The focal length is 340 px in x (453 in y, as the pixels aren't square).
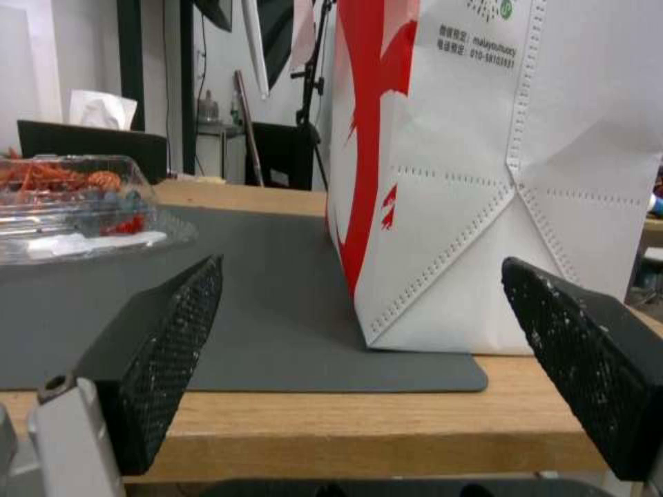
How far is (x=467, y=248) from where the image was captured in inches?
8.81

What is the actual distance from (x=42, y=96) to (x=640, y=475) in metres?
0.938

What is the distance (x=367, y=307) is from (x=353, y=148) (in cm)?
10.7

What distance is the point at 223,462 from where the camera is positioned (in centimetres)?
15.9

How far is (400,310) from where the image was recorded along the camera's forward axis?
0.226 metres

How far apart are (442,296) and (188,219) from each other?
390 mm

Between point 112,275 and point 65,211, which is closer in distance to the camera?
point 112,275

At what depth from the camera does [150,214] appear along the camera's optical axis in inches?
17.16

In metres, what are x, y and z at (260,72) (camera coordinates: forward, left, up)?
(1.226, 0.266, 0.481)

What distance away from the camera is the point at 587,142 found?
0.715 feet

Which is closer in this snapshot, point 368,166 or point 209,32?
point 368,166

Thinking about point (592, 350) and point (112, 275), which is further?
point (112, 275)

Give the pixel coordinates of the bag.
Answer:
[483, 172]

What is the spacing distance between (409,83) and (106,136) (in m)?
0.659

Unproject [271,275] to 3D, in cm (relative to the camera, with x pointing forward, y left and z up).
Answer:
(33.4, 6.1, -2.1)

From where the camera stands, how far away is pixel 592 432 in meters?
0.080

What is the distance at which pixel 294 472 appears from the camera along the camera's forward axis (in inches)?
6.46

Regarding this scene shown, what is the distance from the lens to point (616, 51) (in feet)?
0.687
